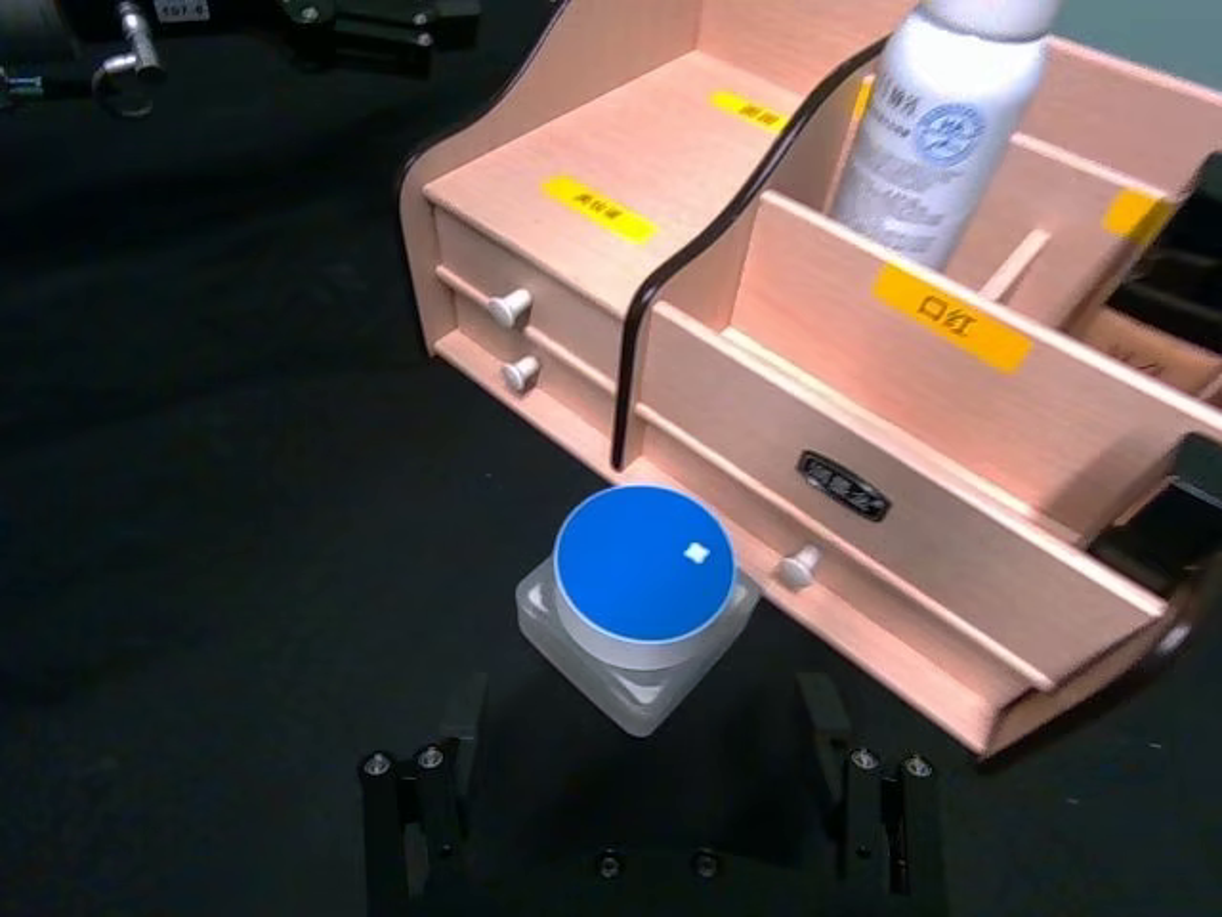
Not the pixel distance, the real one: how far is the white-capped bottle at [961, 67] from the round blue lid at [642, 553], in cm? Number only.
15.9
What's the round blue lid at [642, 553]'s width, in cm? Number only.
5.2
